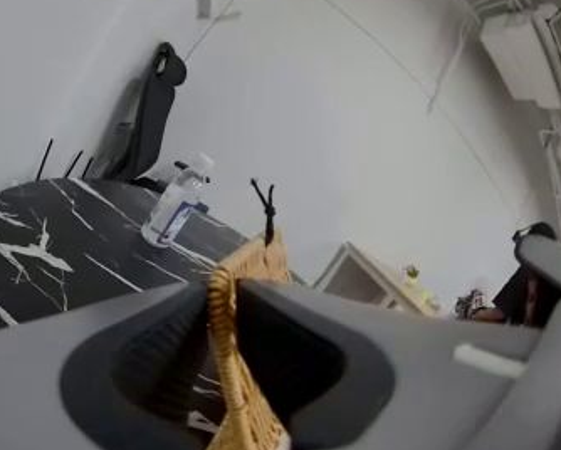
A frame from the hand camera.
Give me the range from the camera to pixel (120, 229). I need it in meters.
0.361 meters.

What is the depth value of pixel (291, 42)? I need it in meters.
About 1.353 meters from the camera.

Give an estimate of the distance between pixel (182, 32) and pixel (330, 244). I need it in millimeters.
Just about 1763 millimeters.

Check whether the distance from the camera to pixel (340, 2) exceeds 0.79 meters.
Yep

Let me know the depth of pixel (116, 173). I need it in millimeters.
Pixel (116, 173) sits about 929 millimeters away.

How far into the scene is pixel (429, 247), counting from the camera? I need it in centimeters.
Somewhere near 244.7 centimeters.

